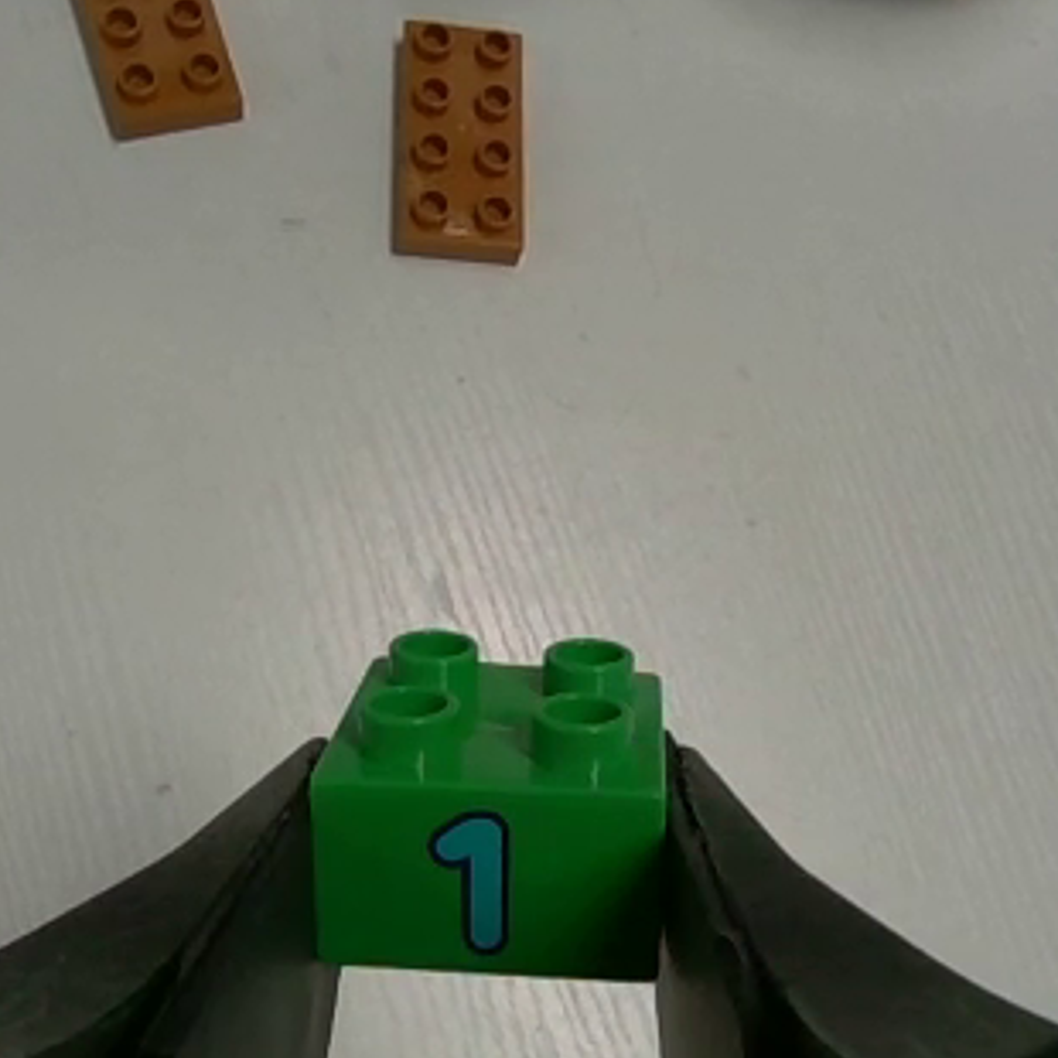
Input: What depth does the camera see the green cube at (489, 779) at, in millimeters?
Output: 120mm
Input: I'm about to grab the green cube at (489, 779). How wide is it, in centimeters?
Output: 3cm
